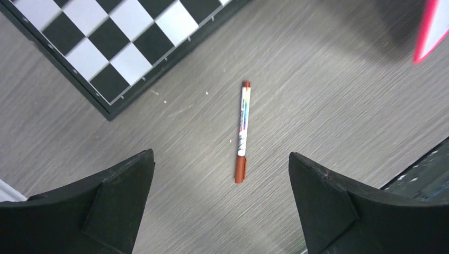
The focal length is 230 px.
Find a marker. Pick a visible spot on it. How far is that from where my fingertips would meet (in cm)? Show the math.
Where the fingertips would meet: pixel (220, 155), depth ≈ 14.9 cm
Marker: pixel (240, 169), depth ≈ 32.1 cm
Ahead = object depth − fingertip depth = 32.1 − 14.9 = 17.2 cm
Right of the fingertips ≈ 2.5 cm
Down from the fingertips ≈ 3.9 cm
Distance = √(ahead² + right² + down²) = √(17.2² + 2.5² + 3.9²) = 17.8 cm
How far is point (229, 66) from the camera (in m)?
0.293
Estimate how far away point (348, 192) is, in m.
0.080
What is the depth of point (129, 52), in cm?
26.6
